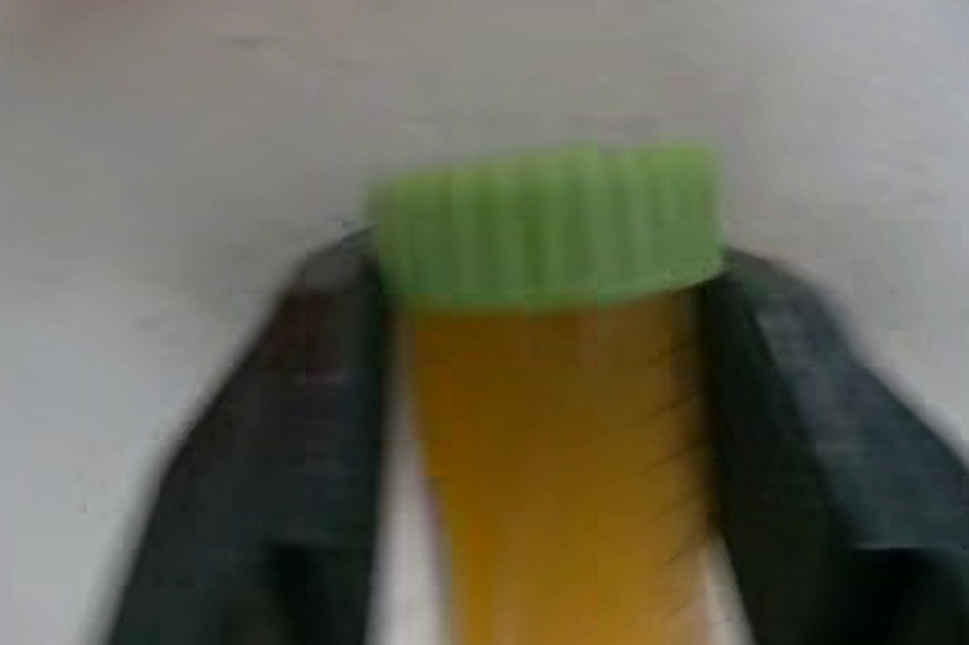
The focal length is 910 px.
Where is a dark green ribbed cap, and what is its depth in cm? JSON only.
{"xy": [566, 229], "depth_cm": 8.2}
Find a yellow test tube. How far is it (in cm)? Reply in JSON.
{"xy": [539, 270], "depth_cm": 8.2}
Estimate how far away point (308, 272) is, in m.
0.10
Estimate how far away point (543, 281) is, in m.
0.08
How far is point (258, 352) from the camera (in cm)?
8.3
